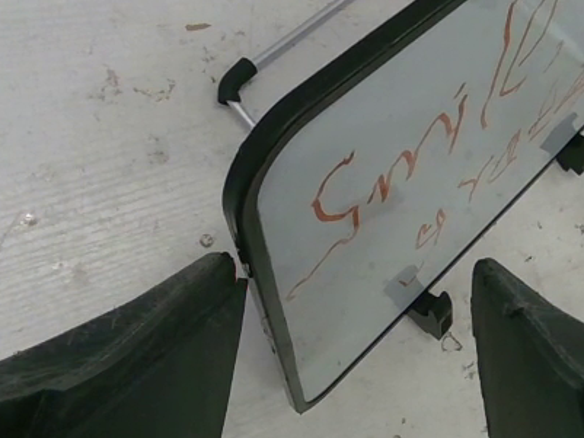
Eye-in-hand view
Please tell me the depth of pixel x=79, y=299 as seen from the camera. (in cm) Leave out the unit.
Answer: 29.7
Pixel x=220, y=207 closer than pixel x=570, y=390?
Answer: no
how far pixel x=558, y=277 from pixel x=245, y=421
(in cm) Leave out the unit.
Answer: 20.0
